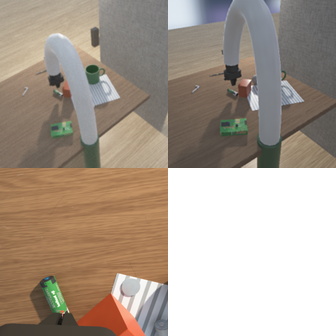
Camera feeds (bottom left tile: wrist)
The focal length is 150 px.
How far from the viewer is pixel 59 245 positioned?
178 mm

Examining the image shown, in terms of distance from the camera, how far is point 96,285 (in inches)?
7.44

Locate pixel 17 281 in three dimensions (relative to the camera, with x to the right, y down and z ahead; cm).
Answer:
(-8.1, 3.6, 18.4)

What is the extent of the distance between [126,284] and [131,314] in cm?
4.2

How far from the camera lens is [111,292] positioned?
7.50 inches

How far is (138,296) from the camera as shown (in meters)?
0.193

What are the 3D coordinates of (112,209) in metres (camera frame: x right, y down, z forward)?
(0.032, -0.047, 0.173)

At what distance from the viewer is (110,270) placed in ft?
0.610

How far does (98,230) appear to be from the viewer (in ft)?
0.579

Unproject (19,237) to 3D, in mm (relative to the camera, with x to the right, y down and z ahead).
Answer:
(-74, -16, 174)

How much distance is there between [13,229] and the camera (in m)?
0.172

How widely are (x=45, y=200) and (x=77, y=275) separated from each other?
3.70 inches

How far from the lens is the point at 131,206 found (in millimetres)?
173

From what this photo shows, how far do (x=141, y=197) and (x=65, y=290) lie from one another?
0.458 ft

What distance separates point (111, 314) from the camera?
156mm
